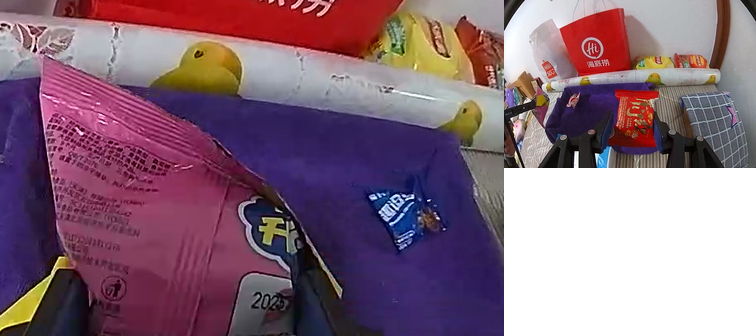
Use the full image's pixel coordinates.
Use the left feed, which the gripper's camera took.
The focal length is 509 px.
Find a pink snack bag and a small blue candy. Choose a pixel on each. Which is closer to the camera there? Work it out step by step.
Pink snack bag: at (167, 257), depth ≈ 10.8 cm
Small blue candy: at (407, 220), depth ≈ 33.4 cm
Comparison: 10.8 < 33.4
Answer: pink snack bag
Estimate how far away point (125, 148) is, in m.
0.117
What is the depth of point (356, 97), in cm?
34.4
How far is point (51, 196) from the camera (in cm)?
25.0
